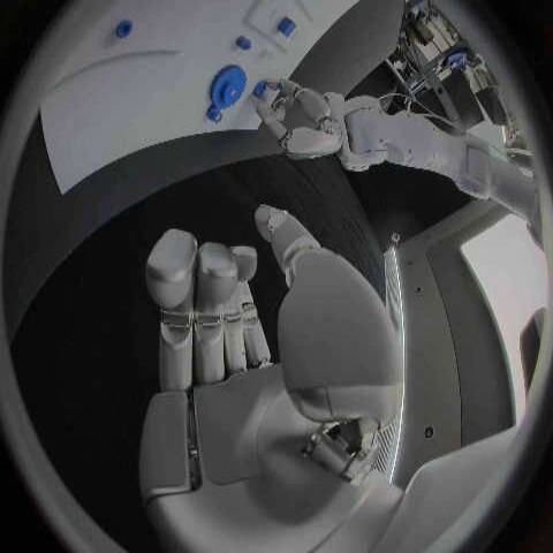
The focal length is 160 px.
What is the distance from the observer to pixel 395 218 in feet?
6.488

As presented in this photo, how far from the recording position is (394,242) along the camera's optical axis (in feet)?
6.998

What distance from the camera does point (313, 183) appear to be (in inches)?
51.77

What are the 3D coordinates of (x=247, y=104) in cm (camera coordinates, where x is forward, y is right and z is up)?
(22.6, -5.0, 26.4)

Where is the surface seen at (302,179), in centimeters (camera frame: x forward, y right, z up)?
(121.6, 25.0, 65.9)

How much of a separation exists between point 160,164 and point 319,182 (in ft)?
4.865

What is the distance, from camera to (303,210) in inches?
43.65

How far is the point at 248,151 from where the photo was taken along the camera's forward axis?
0.398 m

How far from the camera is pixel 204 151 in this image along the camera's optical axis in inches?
10.55

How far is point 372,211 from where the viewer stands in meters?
2.193

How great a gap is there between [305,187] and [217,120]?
1.156 meters

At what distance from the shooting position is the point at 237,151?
0.359 metres

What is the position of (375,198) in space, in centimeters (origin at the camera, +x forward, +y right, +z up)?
(208.4, 165.7, 99.9)

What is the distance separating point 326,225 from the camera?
4.134ft
